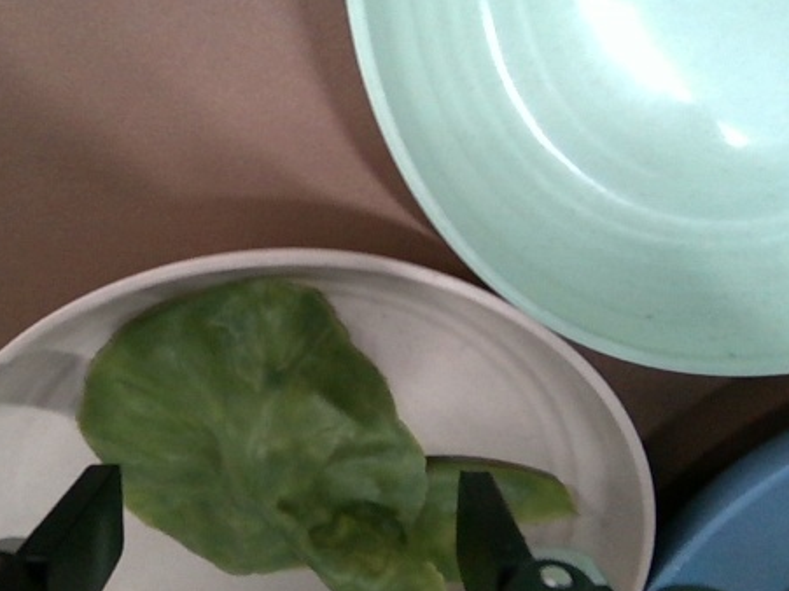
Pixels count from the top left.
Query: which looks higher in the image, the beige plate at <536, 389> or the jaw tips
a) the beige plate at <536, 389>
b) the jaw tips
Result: a)
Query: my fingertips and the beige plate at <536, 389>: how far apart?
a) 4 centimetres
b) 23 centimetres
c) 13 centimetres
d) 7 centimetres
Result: d)
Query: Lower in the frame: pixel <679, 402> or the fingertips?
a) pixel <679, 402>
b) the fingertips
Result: b)
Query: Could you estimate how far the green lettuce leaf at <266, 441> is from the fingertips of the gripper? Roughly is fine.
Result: 2 centimetres.
